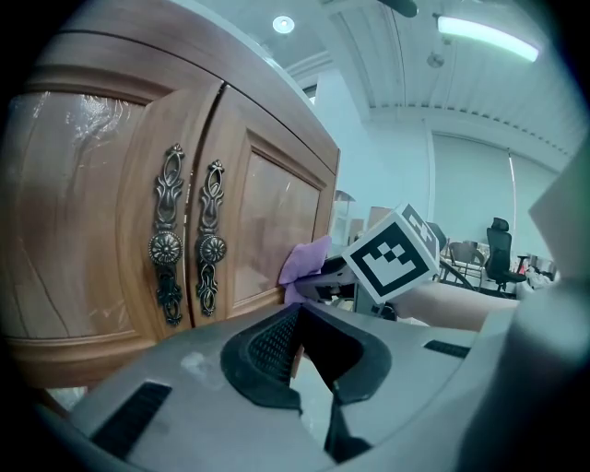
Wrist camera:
Checking: how far is the surface at column 418, row 182 from my camera right now? Answer: 168.5 cm
Checking: how far is the surface at column 189, row 150 from my camera right now? Answer: 8.1 cm
Checking: how far is the surface at column 186, row 175 from my camera right now? Answer: 8.5 cm
